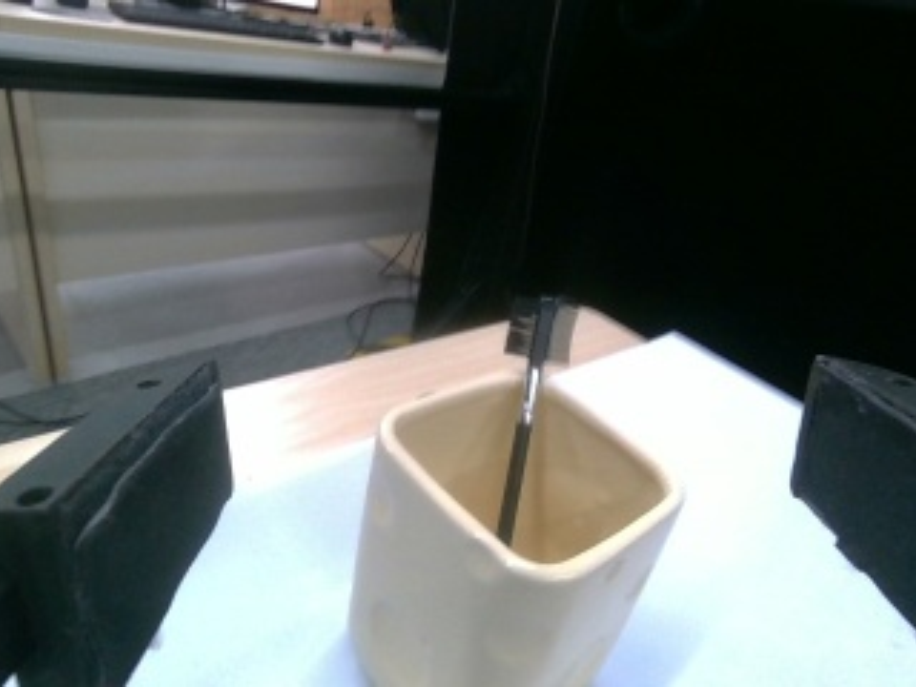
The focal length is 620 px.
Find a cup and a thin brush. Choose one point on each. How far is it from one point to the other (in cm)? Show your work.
Cup: at (505, 571), depth ≈ 15.8 cm
Thin brush: at (530, 416), depth ≈ 22.8 cm
Offset across the image ≈ 3.5 cm
Depth offset = 22.8 − 15.8 = 7.0 cm
Total distance = √(offset across the image² + depth offset²) = √(3.5² + 7.0²) = 7.8 cm
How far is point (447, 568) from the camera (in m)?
0.17
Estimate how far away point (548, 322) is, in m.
0.23
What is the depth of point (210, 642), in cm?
23.6
